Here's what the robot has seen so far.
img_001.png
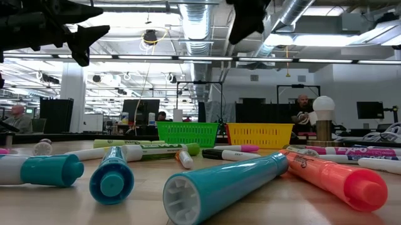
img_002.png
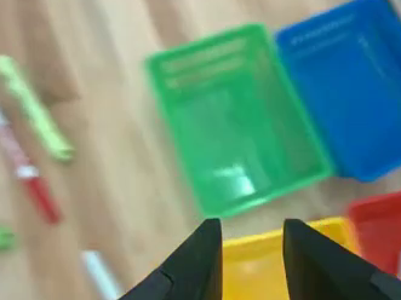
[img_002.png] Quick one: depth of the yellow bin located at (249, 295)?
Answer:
The yellow bin located at (249, 295) is at a depth of 335mm.
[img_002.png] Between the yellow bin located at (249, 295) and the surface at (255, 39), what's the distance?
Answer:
The vector from the yellow bin located at (249, 295) to the surface at (255, 39) has a length of 228mm.
